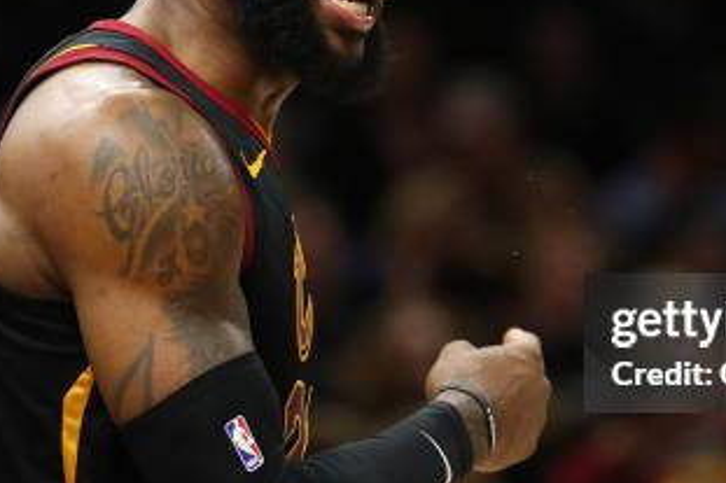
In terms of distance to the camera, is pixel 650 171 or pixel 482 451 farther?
pixel 650 171

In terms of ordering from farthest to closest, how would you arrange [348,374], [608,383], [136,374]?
[348,374], [608,383], [136,374]

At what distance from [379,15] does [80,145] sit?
1.06m

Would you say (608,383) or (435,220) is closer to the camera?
(608,383)

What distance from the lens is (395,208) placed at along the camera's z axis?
1056cm

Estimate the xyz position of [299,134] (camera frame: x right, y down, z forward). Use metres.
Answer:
(-0.16, -0.27, 12.14)

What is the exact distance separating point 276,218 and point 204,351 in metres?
0.56

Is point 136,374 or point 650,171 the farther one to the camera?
point 650,171

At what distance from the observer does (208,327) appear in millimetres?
5909

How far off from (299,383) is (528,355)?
54 centimetres

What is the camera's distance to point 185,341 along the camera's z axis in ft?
19.2

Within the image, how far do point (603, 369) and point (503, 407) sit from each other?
1.15 feet

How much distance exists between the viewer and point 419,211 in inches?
405

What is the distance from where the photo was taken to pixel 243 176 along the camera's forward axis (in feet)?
20.6

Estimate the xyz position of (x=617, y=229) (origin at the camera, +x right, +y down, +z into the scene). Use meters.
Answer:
(0.51, -0.02, 9.64)

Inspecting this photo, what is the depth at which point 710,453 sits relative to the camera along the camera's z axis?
9.00 m

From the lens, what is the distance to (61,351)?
6.08 meters

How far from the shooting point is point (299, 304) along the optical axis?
6555 mm

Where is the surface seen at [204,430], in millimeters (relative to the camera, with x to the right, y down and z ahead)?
(-189, 225, 5797)

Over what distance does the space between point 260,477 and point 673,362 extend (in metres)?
1.39

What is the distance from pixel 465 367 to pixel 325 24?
1.96ft

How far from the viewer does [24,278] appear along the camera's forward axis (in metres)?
6.08

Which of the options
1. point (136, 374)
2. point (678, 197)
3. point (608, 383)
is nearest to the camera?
point (136, 374)
